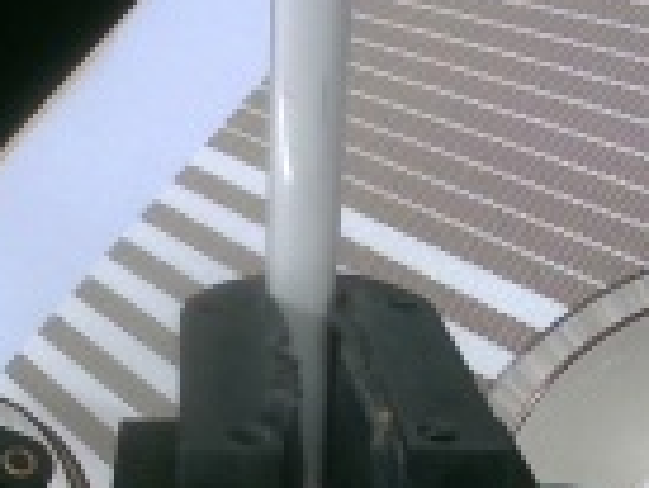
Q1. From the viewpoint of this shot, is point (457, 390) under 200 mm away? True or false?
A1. True.

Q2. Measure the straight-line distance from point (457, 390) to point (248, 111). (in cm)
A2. My estimate is 39.4 cm.

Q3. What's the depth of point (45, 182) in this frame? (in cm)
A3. Approximately 49.9 cm.

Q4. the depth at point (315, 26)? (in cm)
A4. 9.1 cm, roughly.

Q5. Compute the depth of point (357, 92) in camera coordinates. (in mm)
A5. The camera is 444 mm from point (357, 92).

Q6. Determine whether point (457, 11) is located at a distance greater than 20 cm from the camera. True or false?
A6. True.

